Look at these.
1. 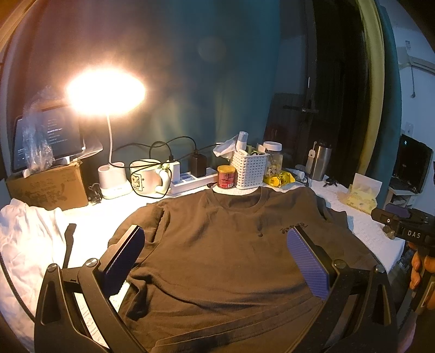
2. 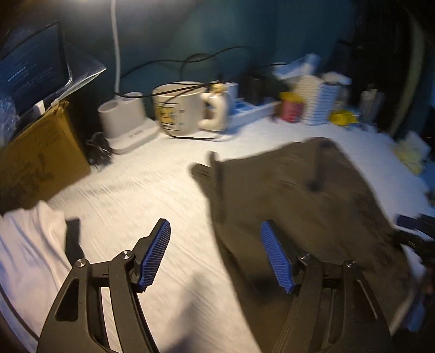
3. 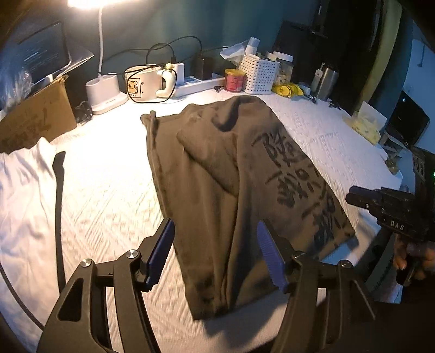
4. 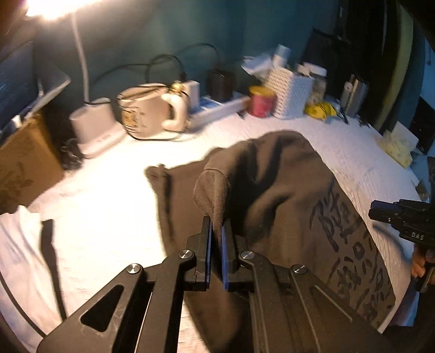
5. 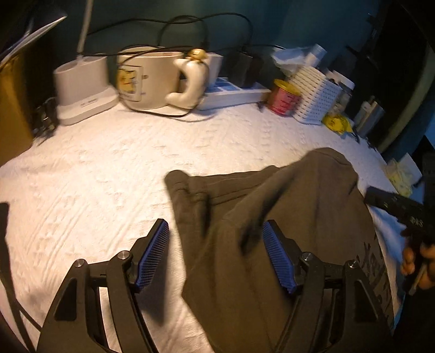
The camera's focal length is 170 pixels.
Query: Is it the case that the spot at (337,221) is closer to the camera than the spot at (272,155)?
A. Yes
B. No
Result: A
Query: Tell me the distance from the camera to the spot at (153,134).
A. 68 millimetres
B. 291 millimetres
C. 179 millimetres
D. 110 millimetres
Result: C
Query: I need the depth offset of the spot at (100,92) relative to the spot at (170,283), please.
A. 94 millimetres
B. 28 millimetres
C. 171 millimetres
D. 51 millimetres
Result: A
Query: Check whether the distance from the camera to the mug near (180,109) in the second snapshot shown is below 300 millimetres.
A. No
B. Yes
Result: B
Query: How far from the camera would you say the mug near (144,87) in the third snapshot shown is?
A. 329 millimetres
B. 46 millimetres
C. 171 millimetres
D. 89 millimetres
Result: A
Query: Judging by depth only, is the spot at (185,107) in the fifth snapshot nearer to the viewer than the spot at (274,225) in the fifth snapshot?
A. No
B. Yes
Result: A
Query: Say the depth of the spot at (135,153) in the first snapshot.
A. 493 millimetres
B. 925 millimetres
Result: A
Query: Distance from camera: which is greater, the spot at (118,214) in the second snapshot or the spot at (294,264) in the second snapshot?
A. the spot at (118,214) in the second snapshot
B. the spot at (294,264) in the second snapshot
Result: A
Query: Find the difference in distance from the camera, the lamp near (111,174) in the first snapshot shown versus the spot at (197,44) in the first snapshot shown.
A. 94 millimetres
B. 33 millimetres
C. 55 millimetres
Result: A
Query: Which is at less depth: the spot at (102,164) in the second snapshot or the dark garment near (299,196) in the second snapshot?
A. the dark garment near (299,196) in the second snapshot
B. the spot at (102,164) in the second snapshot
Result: A
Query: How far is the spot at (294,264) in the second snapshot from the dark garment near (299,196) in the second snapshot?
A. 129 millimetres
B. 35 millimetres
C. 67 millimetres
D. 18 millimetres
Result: A
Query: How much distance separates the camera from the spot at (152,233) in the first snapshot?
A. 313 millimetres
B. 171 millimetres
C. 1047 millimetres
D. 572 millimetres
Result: A
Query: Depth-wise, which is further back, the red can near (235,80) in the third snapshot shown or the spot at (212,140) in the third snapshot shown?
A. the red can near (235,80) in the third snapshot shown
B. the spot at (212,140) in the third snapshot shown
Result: A
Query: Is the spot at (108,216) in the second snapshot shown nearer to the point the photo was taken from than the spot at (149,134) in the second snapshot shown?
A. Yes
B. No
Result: A
